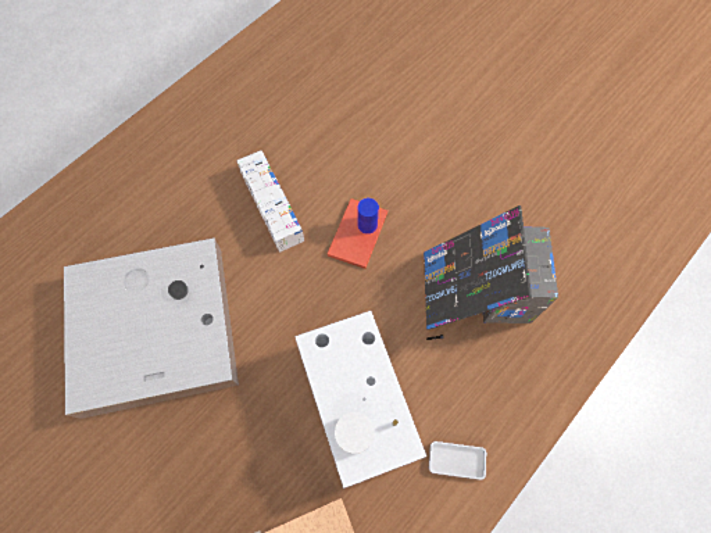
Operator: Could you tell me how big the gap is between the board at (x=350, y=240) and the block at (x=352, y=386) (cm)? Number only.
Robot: 8.4
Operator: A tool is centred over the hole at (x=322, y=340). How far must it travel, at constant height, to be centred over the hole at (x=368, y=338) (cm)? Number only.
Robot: 5.5
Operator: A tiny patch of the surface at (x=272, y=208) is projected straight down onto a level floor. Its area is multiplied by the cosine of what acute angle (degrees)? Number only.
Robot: 0
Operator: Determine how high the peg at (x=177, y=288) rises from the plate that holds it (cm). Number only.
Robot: 0.8
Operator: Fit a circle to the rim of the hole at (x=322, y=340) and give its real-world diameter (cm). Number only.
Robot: 1.8
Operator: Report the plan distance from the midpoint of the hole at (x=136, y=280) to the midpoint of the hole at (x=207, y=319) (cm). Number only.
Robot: 11.2
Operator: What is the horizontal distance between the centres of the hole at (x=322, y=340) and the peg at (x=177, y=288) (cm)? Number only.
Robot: 20.3
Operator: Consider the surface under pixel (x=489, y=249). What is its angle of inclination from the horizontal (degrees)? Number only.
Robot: 55
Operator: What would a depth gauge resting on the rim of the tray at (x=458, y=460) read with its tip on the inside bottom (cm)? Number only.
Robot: 0.8
